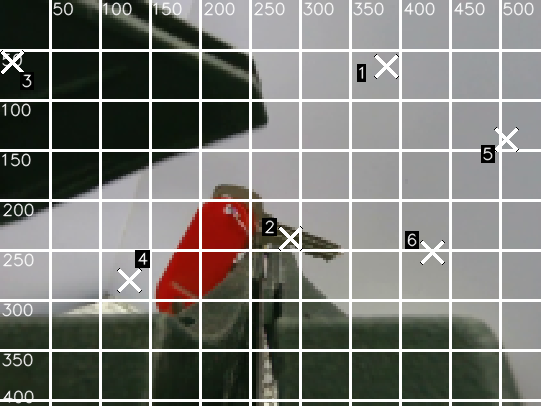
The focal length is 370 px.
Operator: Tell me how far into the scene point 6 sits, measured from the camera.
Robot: 62.9 centimeters
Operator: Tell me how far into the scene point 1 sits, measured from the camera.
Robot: 64.2 centimeters
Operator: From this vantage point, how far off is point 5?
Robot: 57.7 centimeters
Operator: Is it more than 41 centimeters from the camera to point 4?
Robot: yes
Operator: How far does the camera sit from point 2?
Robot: 13.9 centimeters
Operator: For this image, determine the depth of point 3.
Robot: 8.5 centimeters
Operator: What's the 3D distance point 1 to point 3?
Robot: 65.2 centimeters
